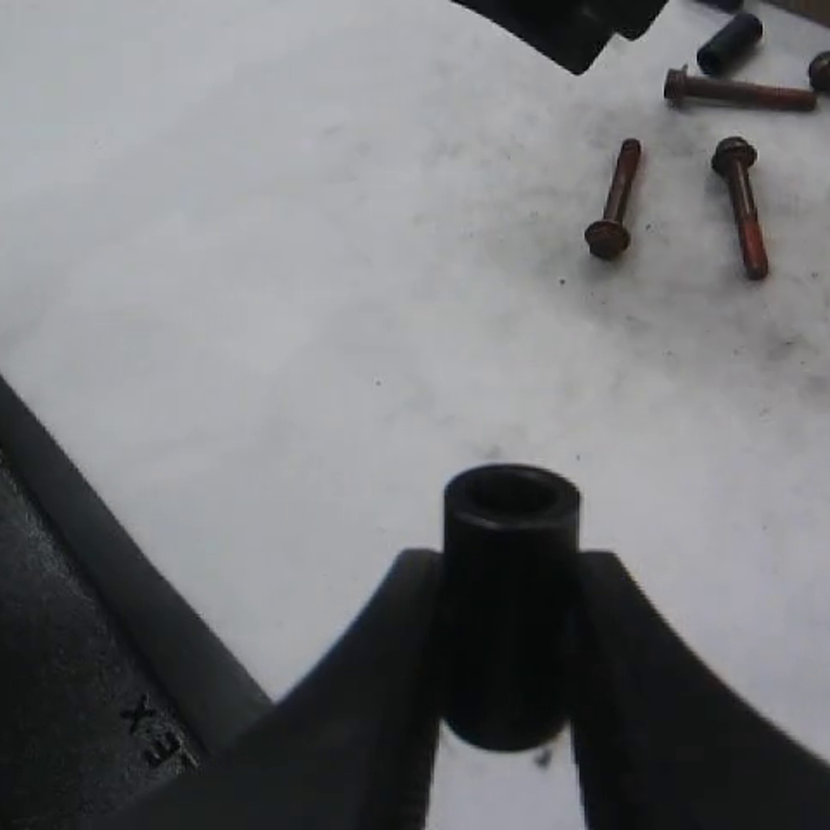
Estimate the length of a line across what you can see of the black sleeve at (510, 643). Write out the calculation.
True span ~ 3.7 cm
Edge pixels: (510, 466), (510, 751)
Apparent span = 751 - 466 = 285 px
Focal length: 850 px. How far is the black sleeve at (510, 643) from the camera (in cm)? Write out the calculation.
Depth = focal length * true span / apparent span = 850 * 3.7 / 285 = 11.0 cm
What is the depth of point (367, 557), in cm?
33.1
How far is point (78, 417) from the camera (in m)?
0.38
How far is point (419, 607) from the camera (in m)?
0.10
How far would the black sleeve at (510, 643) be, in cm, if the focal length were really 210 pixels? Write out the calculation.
Depth = focal length * true span / apparent span = 210 * 3.7 / 285 = 2.7 cm
